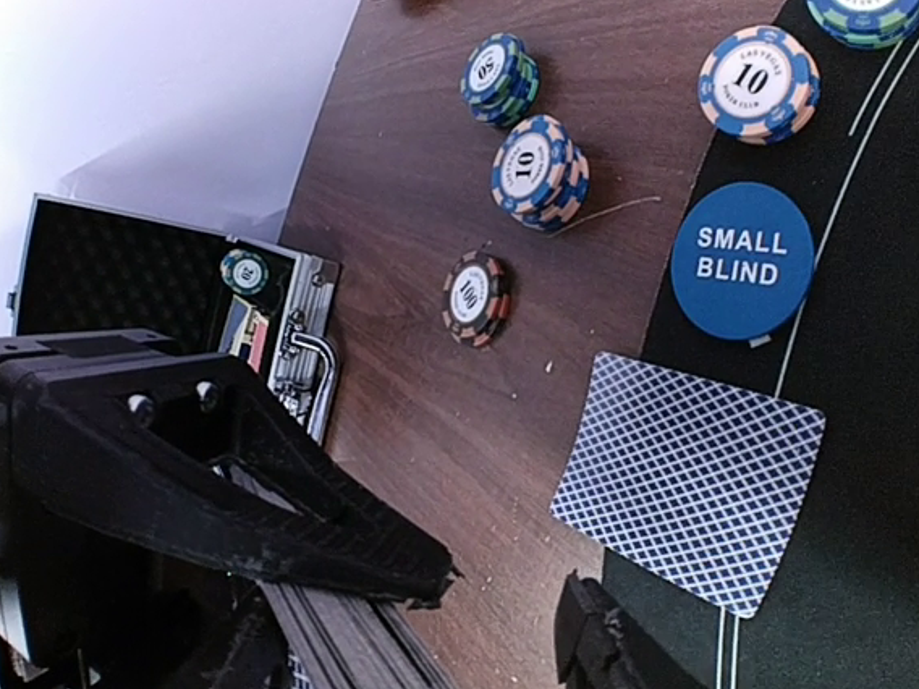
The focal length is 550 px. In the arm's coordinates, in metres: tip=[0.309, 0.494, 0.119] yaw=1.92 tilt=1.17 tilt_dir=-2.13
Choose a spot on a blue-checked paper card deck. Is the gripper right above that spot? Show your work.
Blue-checked paper card deck: pixel (688, 474)
Going straight down, the gripper lands at: (426, 610)
Offset right in the picture ≈ 0.004 m
Offset up in the picture ≈ 0.027 m
Picture right, in the arm's axes = (cos(yaw), sin(yaw)) = (cos(1.92), sin(1.92)) = (-0.342, 0.940)
Picture up, in the arm's axes = (-sin(yaw), cos(yaw)) = (-0.940, -0.342)
Move = offset right × picture right + offset up × picture up = 0.004 × (-0.342, 0.940) + 0.027 × (-0.940, -0.342) = (-0.027, -0.005) m
Goal = tip + move = (0.309, 0.494) + (-0.027, -0.005) = (0.282, 0.489) m
Distance to move = √((-0.027)² + (-0.005)²) = 0.027 m
Lined up (within 0.02 m)? 0.027 ≥ 0.02, so no
